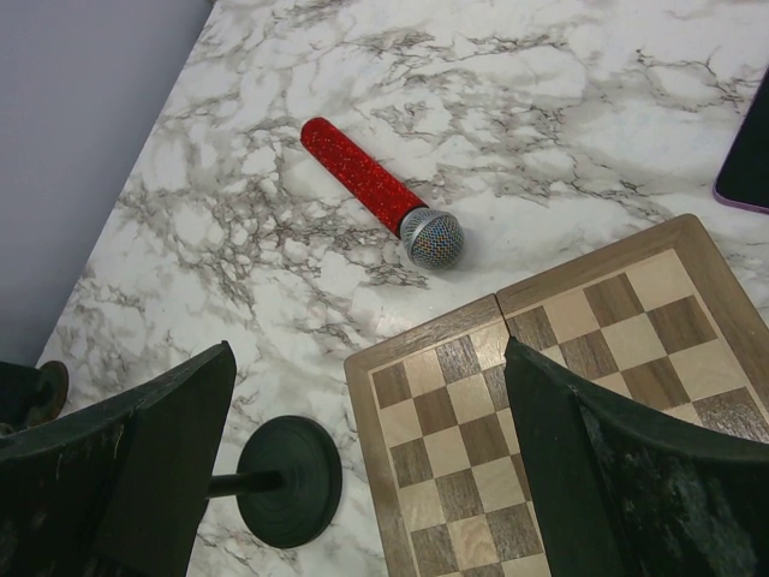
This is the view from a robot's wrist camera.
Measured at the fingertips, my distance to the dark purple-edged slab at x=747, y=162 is thirty-two centimetres.
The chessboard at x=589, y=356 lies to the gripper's right.
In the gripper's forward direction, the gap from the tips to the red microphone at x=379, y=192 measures twenty-six centimetres.
